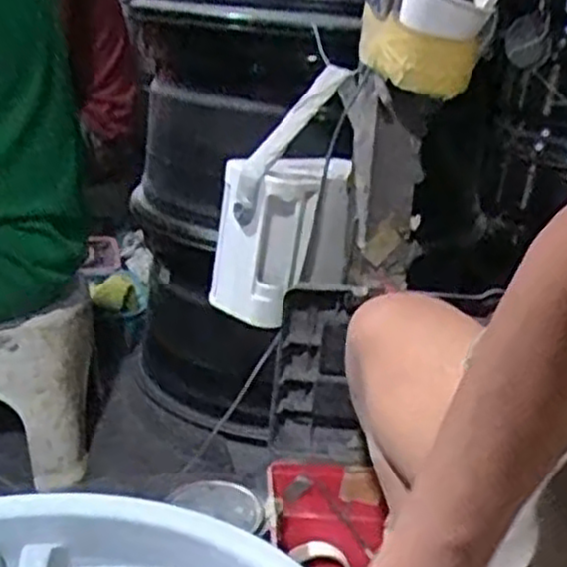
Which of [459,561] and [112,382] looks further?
[112,382]

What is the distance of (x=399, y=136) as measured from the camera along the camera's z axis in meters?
0.739

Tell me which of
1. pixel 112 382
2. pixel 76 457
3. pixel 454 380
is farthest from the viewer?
pixel 112 382

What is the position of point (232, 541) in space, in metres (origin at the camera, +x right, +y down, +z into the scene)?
(-0.040, 0.201, 0.605)

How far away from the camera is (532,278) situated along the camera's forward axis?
42.0cm

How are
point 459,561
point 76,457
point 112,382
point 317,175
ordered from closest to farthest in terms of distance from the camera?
point 459,561 < point 317,175 < point 76,457 < point 112,382

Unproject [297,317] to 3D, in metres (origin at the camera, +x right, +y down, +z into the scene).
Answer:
(0.014, 0.034, 0.759)

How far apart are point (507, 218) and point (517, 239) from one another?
53 mm

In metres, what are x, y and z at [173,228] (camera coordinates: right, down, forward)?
(-0.149, -0.075, 1.073)

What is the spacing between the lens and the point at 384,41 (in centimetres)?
68.4

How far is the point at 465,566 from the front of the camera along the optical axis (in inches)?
15.03

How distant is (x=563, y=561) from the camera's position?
1.433 ft

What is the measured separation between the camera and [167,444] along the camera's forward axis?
1.101 meters

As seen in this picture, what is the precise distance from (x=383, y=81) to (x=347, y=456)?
38.4 centimetres

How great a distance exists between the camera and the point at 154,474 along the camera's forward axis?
1037mm

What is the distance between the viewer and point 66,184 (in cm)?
106.2

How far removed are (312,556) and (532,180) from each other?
3.861 ft

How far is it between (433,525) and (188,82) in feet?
2.378

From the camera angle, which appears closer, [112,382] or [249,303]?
[249,303]

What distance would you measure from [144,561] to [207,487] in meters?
0.155

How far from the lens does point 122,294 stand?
1.254m

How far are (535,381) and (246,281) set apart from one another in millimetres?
425

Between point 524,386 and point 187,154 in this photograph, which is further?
point 187,154
